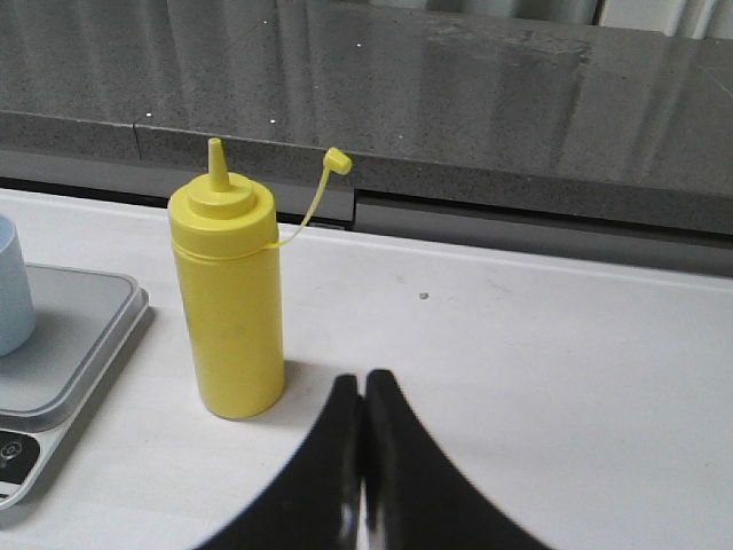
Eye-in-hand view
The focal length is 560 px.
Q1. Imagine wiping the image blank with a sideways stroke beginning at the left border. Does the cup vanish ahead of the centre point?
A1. yes

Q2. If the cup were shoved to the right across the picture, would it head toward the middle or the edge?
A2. the middle

